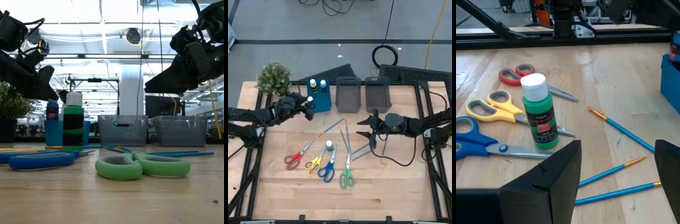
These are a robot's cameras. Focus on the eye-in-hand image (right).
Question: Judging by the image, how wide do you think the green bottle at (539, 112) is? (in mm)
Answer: 32mm

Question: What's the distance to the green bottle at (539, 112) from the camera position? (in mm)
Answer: 229mm

